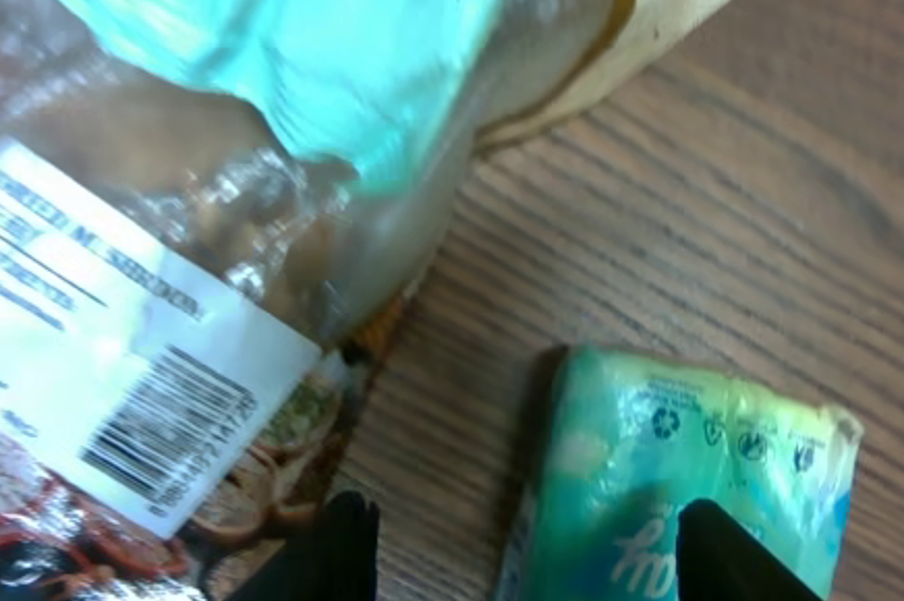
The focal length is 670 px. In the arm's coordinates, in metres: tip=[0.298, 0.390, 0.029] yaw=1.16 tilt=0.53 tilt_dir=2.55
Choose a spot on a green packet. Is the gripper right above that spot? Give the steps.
Green packet: at (672, 434)
Going straight down, the gripper lands at: (532, 498)
Gap right in the picture ≈ 0.023 m
Gap up in the picture ≈ 0.011 m
Picture right, in the arm's axes = (cos(yaw), sin(yaw)) = (cos(1.16), sin(1.16)) = (0.399, 0.917)
Picture up, in the arm's axes = (-sin(yaw), cos(yaw)) = (-0.917, 0.399)
Move = gap right · picture right + gap up · picture up = 0.023 · (0.399, 0.917) + 0.011 · (-0.917, 0.399) = (-0.001, 0.025) m
New position = tip + move = (0.298, 0.390) + (-0.001, 0.025) = (0.297, 0.415) m
Distance to move = √((-0.001)² + 0.025²) = 0.025 m
Lined up (within 0.02 m)? 0.025 ≥ 0.02, so no
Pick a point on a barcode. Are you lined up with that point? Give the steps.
Barcode: at (158, 444)
Going straight down, the gripper lands at: (532, 498)
Gap right in the picture ≈ -0.056 m
Gap up in the picture ≈ 0.011 m
Picture right, in the arm's axes = (cos(yaw), sin(yaw)) = (cos(1.16), sin(1.16)) = (0.399, 0.917)
Picture up, in the arm's axes = (-sin(yaw), cos(yaw)) = (-0.917, 0.399)
Move = gap right · picture right + gap up · picture up = -0.056 · (0.399, 0.917) + 0.011 · (-0.917, 0.399) = (-0.032, -0.047) m
New position = tip + move = (0.298, 0.390) + (-0.032, -0.047) = (0.266, 0.343) m
Distance to move = √((-0.032)² + (-0.047)²) = 0.057 m
Lined up (within 0.02 m)? 0.057 ≥ 0.02, so no
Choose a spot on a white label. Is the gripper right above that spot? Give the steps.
White label: at (83, 338)
Going straight down, the gripper lands at: (532, 498)
Gap right in the picture ≈ -0.064 m
Gap up in the picture ≈ 0.026 m
Picture right, in the arm's axes = (cos(yaw), sin(yaw)) = (cos(1.16), sin(1.16)) = (0.399, 0.917)
Picture up, in the arm's axes = (-sin(yaw), cos(yaw)) = (-0.917, 0.399)
Move = gap right · picture right + gap up · picture up = -0.064 · (0.399, 0.917) + 0.026 · (-0.917, 0.399) = (-0.049, -0.048) m
New position = tip + move = (0.298, 0.390) + (-0.049, -0.048) = (0.249, 0.342) m
Distance to move = √((-0.049)² + (-0.048)²) = 0.069 m
Lined up (within 0.02 m)? 0.069 ≥ 0.02, so no
